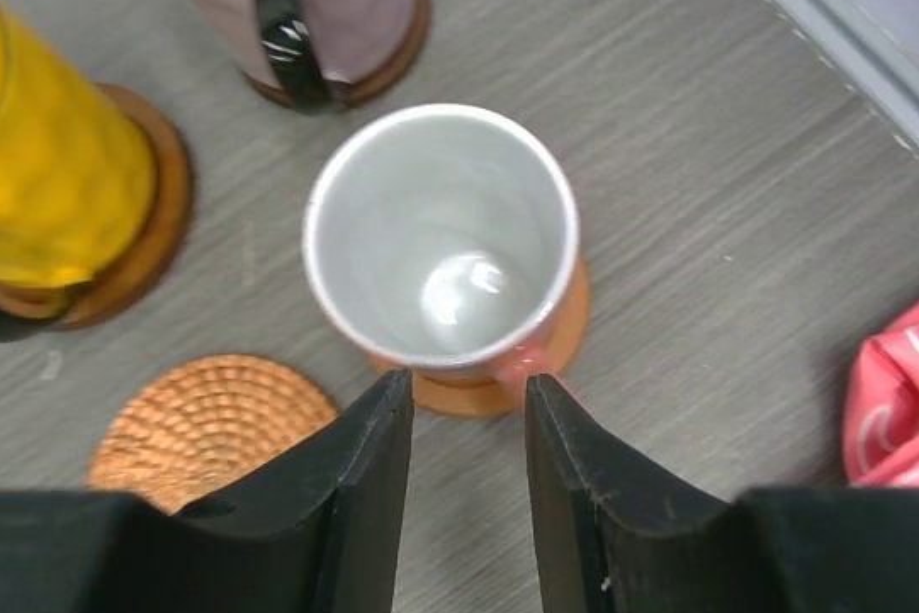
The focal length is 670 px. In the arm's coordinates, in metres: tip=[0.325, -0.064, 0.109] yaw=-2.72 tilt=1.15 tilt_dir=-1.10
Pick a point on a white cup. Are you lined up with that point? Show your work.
White cup: at (408, 196)
Going straight down, the gripper lands at: (501, 429)
Gap right in the image ≈ -0.022 m
Gap up in the image ≈ 0.061 m
Image right, in the arm's axes = (cos(yaw), sin(yaw)) = (cos(-2.72), sin(-2.72)) = (-0.912, -0.409)
Image up, in the arm's axes = (-sin(yaw), cos(yaw)) = (0.409, -0.912)
Move = gap right × image right + gap up × image up = -0.022 × (-0.912, -0.409) + 0.061 × (0.409, -0.912) = (0.045, -0.047) m
New position = tip + move = (0.325, -0.064) + (0.045, -0.047) = (0.370, -0.111) m
Length of the move = √(0.045² + (-0.047)²) = 0.065 m
Lined up (within 0.02 m)? 0.065 ≥ 0.02, so no
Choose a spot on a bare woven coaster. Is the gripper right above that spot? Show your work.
Bare woven coaster: at (219, 416)
Going straight down, the gripper lands at: (501, 429)
Gap right in the image ≈ -0.106 m
Gap up in the image ≈ 0.005 m
Image right, in the arm's axes = (cos(yaw), sin(yaw)) = (cos(-2.72), sin(-2.72)) = (-0.912, -0.409)
Image up, in the arm's axes = (-sin(yaw), cos(yaw)) = (0.409, -0.912)
Move = gap right × image right + gap up × image up = -0.106 × (-0.912, -0.409) + 0.005 × (0.409, -0.912) = (0.099, 0.039) m
New position = tip + move = (0.325, -0.064) + (0.099, 0.039) = (0.424, -0.025) m
Length of the move = √(0.099² + 0.039²) = 0.106 m
Lined up (within 0.02 m)? 0.106 ≥ 0.02, so no
